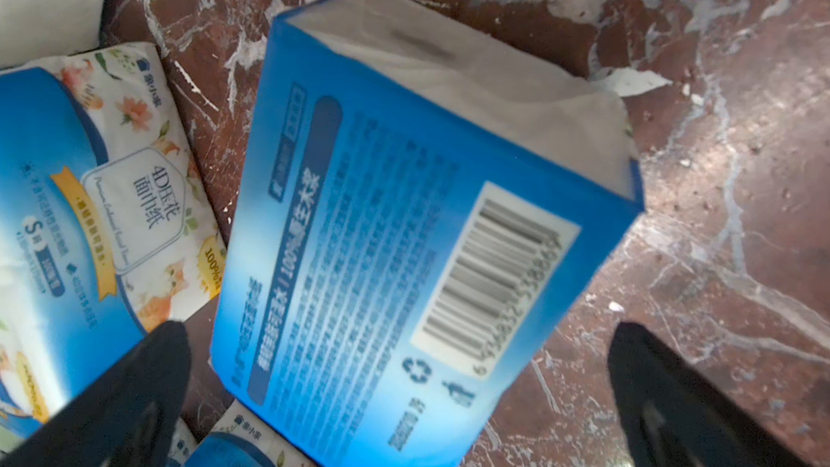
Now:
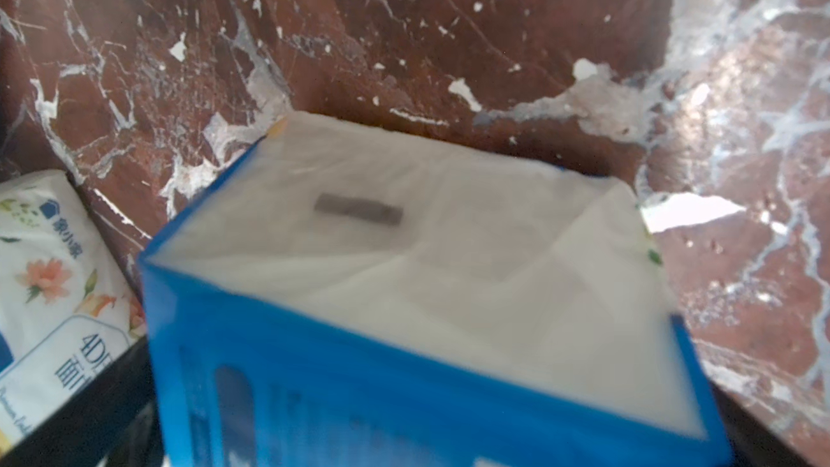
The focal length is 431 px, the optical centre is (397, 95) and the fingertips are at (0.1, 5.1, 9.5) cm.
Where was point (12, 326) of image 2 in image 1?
[110, 137]
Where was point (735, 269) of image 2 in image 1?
[662, 136]
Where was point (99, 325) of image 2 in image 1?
[166, 162]
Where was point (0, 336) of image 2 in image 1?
[102, 141]
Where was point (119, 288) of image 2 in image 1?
[182, 143]
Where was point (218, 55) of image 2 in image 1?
out of view
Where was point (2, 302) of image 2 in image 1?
[106, 118]
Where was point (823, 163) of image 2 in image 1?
[730, 43]
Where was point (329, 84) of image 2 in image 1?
out of view
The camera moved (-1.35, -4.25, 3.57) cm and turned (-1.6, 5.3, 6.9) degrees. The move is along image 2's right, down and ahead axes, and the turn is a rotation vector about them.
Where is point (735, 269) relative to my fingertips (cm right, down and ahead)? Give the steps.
Match in image 1: (662, 136)
Lens distortion: small
Corrected for the turn = (662, 136) rotated by (1.6, -5.3, -6.9) degrees = (612, 94)
Disparity in y = 94 - 269 = -175 px
Pixels from centre = 94 - 95 = -1 px
Depth = (focal length × move down - pixels from centre × move ahead) / disparity = (431 × (-4.25) - (-1) × 3.57) / (-175) = (-1831.75 - (-3.57)) / (-175) = -1828.18 / (-175) = 10.4 cm
Right of the camera ≈ 8.2 cm
Down from the camera ≈ 4.0 cm
From the fingertips = (right, down, depth) - fingertips = (8.2, 4.0, 10.4) - (0.1, 5.1, 9.5) = (8.1, -1.1, 0.9) cm
Would the fingertips close on that exact spot? no
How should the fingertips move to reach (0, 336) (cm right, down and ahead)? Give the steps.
Match in image 1: (102, 141)
Lens distortion: small
Corrected for the turn = (102, 141) rotated by (1.6, -5.3, -6.9) degrees = (48, 172)
Disparity in y = 172 - 336 = -164 px
Pixels from centre = 172 - 95 = 77 px
Depth = (focal length × move down - pixels from centre × move ahead) / disparity = (431 × (-4.25) - 77 × 3.57) / (-164) = (-1831.75 - 274.89) / (-164) = -2106.64 / (-164) = 12.8 cm
Right of the camera ≈ -11.8 cm
Down from the camera ≈ 6.7 cm
From the fingertips = (right, down, depth) - fingertips = (-11.8, 6.7, 12.8) - (0.1, 5.1, 9.5) = (-11.9, 1.6, 3.3) cm
Would the fingertips close on that exact spot? no
